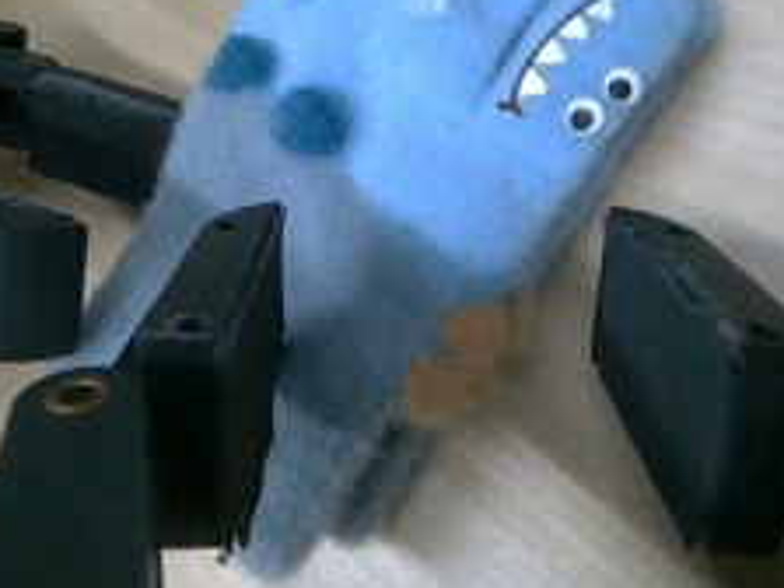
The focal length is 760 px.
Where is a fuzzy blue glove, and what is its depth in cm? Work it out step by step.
Pixel: (467, 33)
Opposite edges: (217, 56), (552, 266)
Size in the image = sqrt((552 - 217)**2 + (266 - 56)**2) = 395 px
True size ~ 7.0 cm
Distance from the camera = focal length * true size / size in the image = 760 * 7.0 / 395 = 13.5 cm
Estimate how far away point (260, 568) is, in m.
0.114
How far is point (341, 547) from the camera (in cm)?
12.4
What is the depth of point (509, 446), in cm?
11.6
